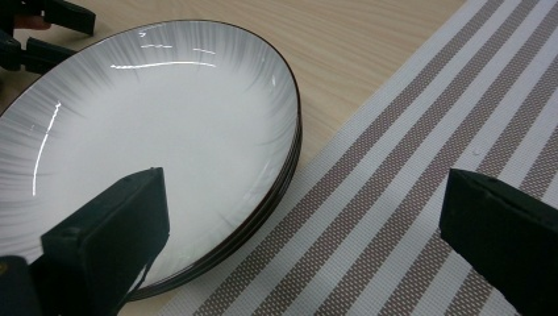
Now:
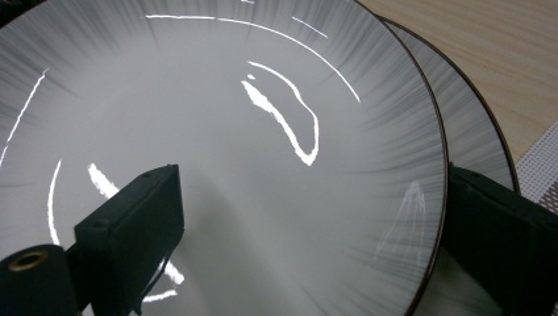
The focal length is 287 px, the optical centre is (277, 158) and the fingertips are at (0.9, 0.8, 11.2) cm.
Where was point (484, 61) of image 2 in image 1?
[331, 67]
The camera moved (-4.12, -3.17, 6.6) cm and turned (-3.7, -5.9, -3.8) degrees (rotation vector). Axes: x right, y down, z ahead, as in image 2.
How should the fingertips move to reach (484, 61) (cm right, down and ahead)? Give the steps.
In image 1: (331, 67)
Lens distortion: small
Without the rotation = (331, 67) rotated by (3.7, 5.9, 3.8) degrees = (371, 48)
Shift in x = 371 − 484 = -113 px
Pixels from centre = 371 − 277 = 94 px
Depth = (focal length × move right − pixels from centre × move ahead) ÷ shift = (287 × (-4.12) − 94 × 6.6) ÷ (-113) = (-1182.44 − 620.4) ÷ (-113) = -1802.84 ÷ (-113) = 16.0 cm
Right of the camera ≈ 11.7 cm
Down from the camera ≈ -5.5 cm
From the fingertips = (right, down, depth) − fingertips = (11.7, -5.5, 16.0) − (0.9, 0.8, 11.2) = (10.8, -6.3, 4.8) cm
Between the fingers? no
